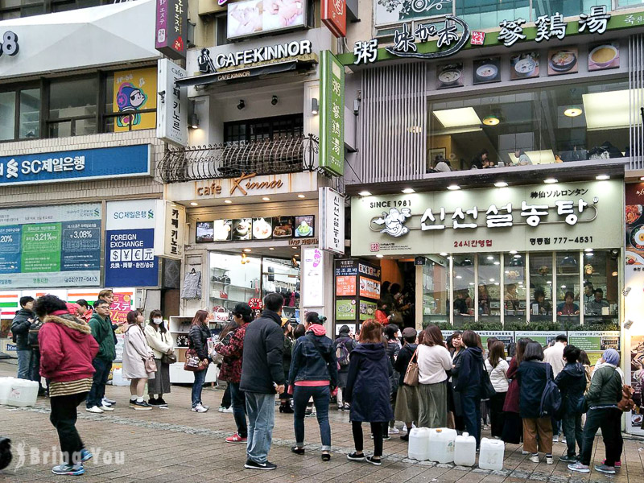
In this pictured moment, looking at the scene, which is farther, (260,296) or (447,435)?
(260,296)

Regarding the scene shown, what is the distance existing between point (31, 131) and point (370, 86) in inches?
410

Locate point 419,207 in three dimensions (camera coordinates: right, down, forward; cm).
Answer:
(240, -84, 1770)

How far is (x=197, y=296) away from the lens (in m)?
19.6

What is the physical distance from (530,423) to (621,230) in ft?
24.3

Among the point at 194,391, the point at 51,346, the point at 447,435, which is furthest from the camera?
the point at 194,391

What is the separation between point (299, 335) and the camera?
44.6 feet

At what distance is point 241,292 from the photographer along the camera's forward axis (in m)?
20.2

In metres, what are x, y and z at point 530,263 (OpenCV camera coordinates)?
(4.89, 0.52, 16.91)

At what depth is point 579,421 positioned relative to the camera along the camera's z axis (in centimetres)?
1087

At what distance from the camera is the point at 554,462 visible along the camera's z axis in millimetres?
10148

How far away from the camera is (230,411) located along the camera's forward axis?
43.2ft

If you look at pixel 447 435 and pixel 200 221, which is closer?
pixel 447 435

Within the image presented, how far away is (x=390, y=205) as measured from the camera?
18.0 m

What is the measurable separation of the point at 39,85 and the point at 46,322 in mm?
16051

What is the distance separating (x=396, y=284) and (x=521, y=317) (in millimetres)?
3755

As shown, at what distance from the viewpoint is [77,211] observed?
67.9ft

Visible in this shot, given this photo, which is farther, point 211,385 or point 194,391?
point 211,385

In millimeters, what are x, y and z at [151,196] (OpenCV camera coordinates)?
(-4687, -1252, 19891)

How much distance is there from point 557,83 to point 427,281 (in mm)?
5583

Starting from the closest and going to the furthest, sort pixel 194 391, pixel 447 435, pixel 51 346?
pixel 51 346
pixel 447 435
pixel 194 391

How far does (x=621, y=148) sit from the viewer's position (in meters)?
16.0

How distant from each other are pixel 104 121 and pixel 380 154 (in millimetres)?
8281
